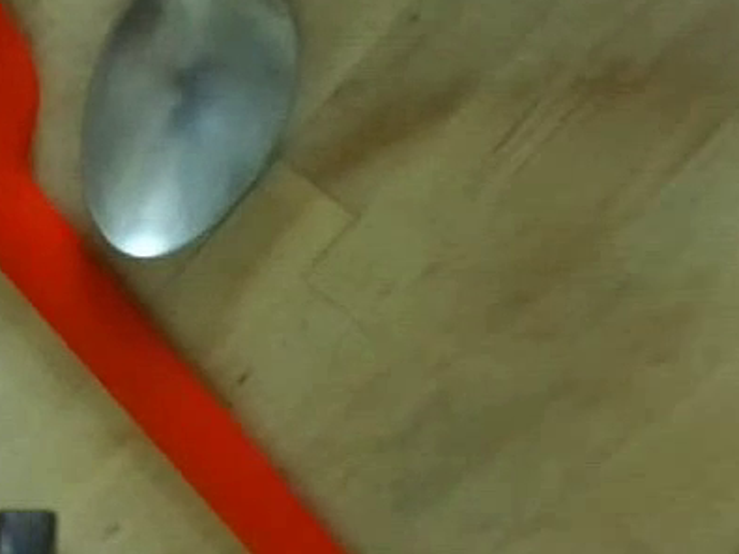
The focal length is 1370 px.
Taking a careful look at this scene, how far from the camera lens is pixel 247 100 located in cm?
28.6

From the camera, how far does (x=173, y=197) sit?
0.959 ft

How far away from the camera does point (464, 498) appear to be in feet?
1.178

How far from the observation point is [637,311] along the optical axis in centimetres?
33.7

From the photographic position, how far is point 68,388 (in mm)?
337

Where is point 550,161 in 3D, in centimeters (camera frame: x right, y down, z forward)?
(3.9, -2.5, 31.8)

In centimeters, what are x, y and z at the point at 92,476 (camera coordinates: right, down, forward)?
(-7.2, 5.2, 35.1)

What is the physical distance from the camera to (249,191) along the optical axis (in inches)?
12.44

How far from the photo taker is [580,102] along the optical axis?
31.2 cm

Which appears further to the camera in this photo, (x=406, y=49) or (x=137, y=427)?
(x=137, y=427)

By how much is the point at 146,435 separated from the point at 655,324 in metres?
0.125

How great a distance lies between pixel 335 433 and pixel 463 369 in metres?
0.036

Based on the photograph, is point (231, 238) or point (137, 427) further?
point (137, 427)

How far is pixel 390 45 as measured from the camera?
303 mm

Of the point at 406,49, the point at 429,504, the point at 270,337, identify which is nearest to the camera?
the point at 406,49

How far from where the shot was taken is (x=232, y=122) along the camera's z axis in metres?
0.288

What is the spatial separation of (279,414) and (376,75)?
0.090 meters

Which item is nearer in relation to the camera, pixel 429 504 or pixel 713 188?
pixel 713 188

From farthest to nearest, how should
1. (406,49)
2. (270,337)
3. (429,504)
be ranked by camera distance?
1. (429,504)
2. (270,337)
3. (406,49)

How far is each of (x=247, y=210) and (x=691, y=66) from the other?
9.9 centimetres

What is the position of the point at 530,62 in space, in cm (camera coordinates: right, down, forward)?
(3.3, -4.5, 30.7)

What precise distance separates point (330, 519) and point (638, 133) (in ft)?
0.407

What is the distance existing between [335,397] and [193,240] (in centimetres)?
5.6
